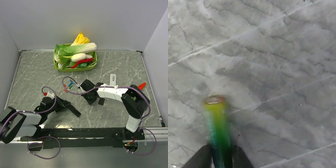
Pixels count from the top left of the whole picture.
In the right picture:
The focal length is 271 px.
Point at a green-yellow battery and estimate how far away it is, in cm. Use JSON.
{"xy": [217, 124], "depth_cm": 13.5}
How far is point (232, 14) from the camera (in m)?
0.112
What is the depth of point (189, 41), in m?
0.119
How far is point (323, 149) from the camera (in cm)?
14.8
